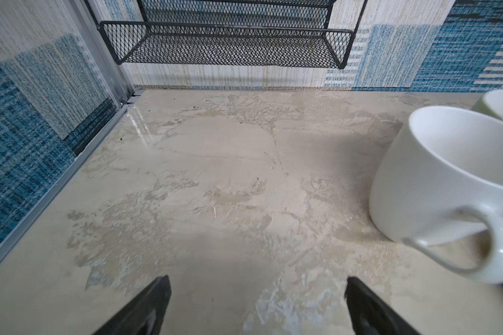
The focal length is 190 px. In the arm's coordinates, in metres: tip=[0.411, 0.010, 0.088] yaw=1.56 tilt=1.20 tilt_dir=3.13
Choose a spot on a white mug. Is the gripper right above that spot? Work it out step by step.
White mug: at (435, 180)
Where the gripper would land: (256, 297)
Error right in the image ≈ 0.115 m
Error up in the image ≈ 0.045 m
Image right, in the arm's axes = (cos(yaw), sin(yaw)) = (cos(1.56), sin(1.56)) = (0.011, 1.000)
Image up, in the arm's axes = (-sin(yaw), cos(yaw)) = (-1.000, 0.011)
Move = error right × image right + error up × image up = 0.115 × (0.011, 1.000) + 0.045 × (-1.000, 0.011) = (-0.044, 0.115) m
Target = tip + move = (0.411, 0.010) + (-0.044, 0.115) = (0.367, 0.125) m
Distance to move = √((-0.044)² + 0.115²) = 0.123 m
Lined up (within 0.02 m)? 0.123 ≥ 0.02, so no
